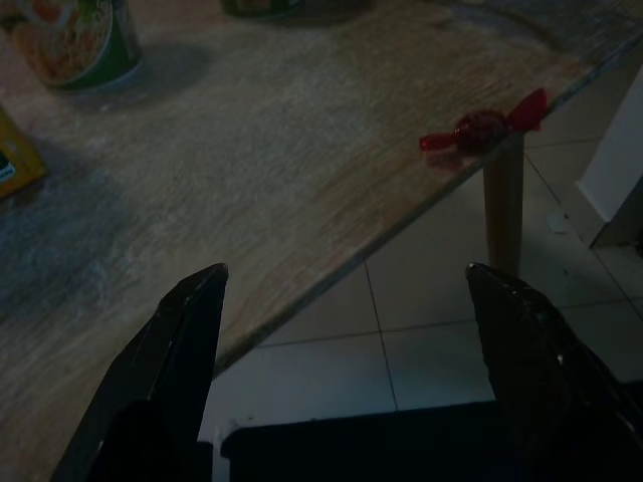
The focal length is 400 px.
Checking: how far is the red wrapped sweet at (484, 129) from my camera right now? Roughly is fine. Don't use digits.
twenty-three centimetres
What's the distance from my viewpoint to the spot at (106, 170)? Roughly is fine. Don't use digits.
twenty-five centimetres
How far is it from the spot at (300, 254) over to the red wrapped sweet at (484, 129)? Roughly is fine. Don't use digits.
thirteen centimetres
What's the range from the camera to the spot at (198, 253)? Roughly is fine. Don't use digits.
twenty centimetres
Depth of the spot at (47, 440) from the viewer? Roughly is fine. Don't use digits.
fifteen centimetres
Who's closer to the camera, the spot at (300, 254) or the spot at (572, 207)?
the spot at (300, 254)
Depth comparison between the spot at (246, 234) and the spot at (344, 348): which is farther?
the spot at (344, 348)
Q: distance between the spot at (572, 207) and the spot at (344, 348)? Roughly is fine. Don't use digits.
sixty-five centimetres
